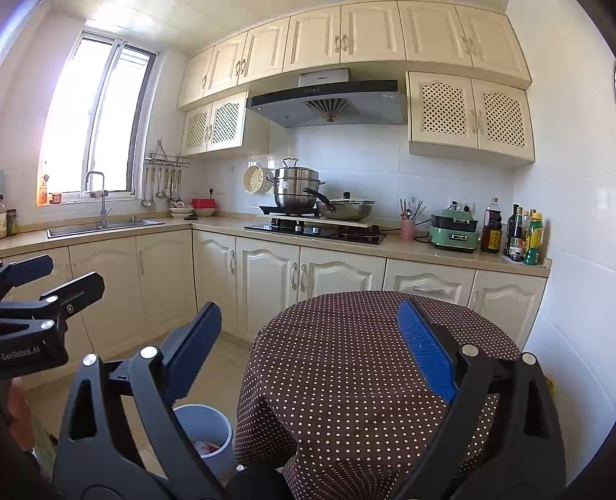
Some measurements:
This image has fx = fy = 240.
I need to know: is the round table located at (370, 346) nearer the camera than point (180, 290) is? Answer: Yep.
Can you see whether point (161, 85) or point (468, 256) is farther from the camera? Reply in plain English. Answer: Of point (161, 85) and point (468, 256), the one sitting further away is point (161, 85).
Estimate how far from the lens point (246, 320) is. [centimetres] Reply in plain English. Answer: From where the picture was taken, point (246, 320) is about 134.9 cm away.
Roughly how far is the round table located at (370, 346) from point (442, 371) in the actual scene? [centimetres] Reply in plain English. Answer: Point (442, 371) lies at a distance from the round table located at (370, 346) of about 38.6 cm.
Give me the direct distance from point (298, 399) to point (468, 256). [centimetres] Reply in plain English. Answer: From point (298, 399) to point (468, 256) it is 94.5 cm.
